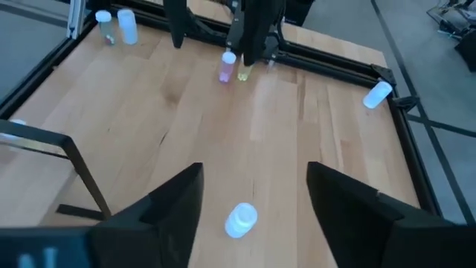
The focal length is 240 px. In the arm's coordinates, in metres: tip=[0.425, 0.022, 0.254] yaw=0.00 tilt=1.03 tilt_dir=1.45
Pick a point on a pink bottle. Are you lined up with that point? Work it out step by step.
Pink bottle: at (224, 68)
Going straight down, the gripper lands at: (206, 265)
Error right in the picture: about 0.005 m
Error up in the picture: about 0.346 m
Picture right, in the arm's axes = (cos(yaw), sin(yaw)) = (cos(0.00), sin(0.00)) = (1.000, 0.000)
Picture up, in the arm's axes = (-sin(yaw), cos(yaw)) = (0.000, 1.000)
Move = error right * picture right + error up * picture up = 0.005 * (1.000, 0.000) + 0.346 * (0.000, 1.000) = (0.005, 0.346) m
Goal = tip + move = (0.425, 0.022) + (0.005, 0.346) = (0.430, 0.368) m
Distance to move = sqrt(0.005^2 + 0.346^2) = 0.346 m
Lined up (within 0.02 m)? 0.346 >= 0.02, so no
